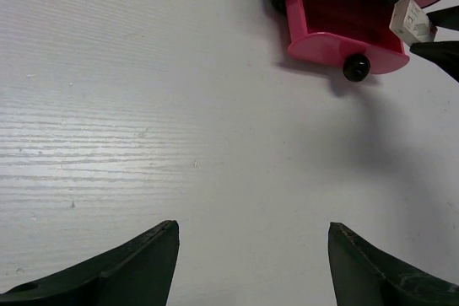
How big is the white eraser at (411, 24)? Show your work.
True size ~ 5.0 cm
Opposite edges: (394, 7), (428, 41)
Apparent size = sqrt((428 - 394)**2 + (41 - 7)**2) = 48 px
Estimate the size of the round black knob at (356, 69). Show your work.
True size ~ 2.9 cm
Opposite edges: (356, 54), (356, 82)
Apparent size = 82 - 54 = 28 px
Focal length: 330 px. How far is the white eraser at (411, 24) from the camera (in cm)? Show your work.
Depth = focal length * true size / apparent size = 330 * 5.0 / 48 = 34.4 cm
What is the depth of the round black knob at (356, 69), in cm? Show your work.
Depth = focal length * true size / apparent size = 330 * 2.9 / 28 = 34.2 cm
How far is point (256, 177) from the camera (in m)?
0.316
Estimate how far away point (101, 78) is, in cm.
25.0
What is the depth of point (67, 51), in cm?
23.9
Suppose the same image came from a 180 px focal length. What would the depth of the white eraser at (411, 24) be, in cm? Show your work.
Depth = focal length * true size / apparent size = 180 * 5.0 / 48 = 18.8 cm
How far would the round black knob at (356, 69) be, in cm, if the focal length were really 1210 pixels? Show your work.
Depth = focal length * true size / apparent size = 1210 * 2.9 / 28 = 125.3 cm
